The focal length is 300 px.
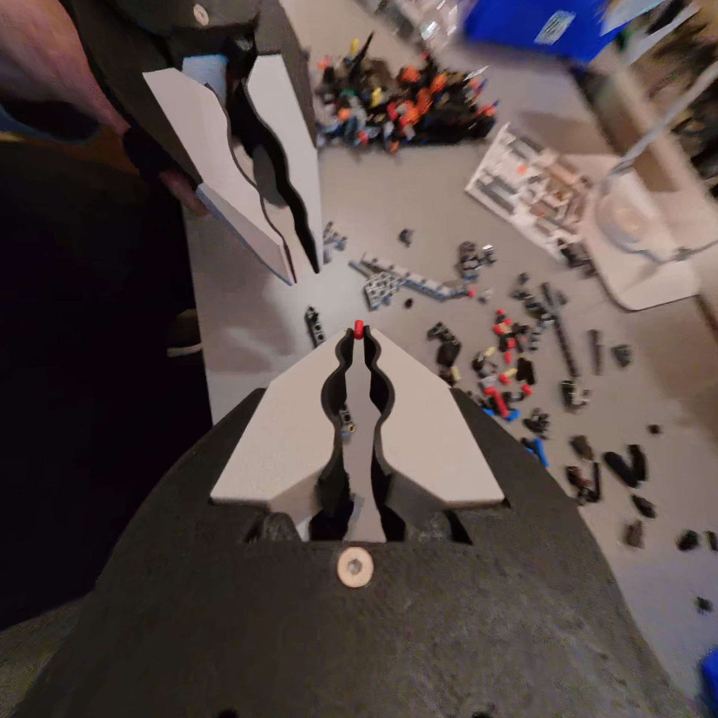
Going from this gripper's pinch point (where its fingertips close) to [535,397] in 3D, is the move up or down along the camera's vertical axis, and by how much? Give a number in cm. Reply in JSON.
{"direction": "down", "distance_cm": 5.1}

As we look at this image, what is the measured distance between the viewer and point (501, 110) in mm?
403

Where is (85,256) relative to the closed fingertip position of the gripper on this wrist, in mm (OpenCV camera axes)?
(-267, -85, 141)

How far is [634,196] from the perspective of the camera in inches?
16.46

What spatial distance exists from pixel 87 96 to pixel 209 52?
6.3 centimetres

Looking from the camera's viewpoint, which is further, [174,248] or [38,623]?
[38,623]

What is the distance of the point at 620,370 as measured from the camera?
1.044 feet

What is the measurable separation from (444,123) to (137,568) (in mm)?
428

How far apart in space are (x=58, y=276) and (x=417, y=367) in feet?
1.158

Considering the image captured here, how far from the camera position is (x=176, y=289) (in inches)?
13.85

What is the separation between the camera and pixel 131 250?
319 mm

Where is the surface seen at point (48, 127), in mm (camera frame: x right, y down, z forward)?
(-191, -143, 185)

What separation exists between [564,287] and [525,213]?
3.82 inches

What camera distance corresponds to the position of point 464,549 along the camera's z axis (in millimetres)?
52

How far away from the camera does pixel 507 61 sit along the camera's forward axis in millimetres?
444

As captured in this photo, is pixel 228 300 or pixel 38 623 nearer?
pixel 228 300

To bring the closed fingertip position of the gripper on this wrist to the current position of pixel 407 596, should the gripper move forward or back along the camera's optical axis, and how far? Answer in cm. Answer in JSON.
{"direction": "back", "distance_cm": 10.6}

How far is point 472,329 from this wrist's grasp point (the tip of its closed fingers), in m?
0.168

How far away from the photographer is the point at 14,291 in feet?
0.846

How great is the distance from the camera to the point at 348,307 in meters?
0.254

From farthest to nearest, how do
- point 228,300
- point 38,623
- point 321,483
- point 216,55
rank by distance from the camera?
point 38,623
point 228,300
point 216,55
point 321,483

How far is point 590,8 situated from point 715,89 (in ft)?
12.041

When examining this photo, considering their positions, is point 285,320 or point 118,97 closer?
point 118,97

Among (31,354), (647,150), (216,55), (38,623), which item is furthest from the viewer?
(38,623)

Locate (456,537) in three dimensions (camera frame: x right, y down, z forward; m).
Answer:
(0.019, 0.035, 0.060)

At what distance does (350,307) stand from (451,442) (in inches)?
7.56

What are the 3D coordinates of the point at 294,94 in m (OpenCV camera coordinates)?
(-0.033, -0.136, 0.154)
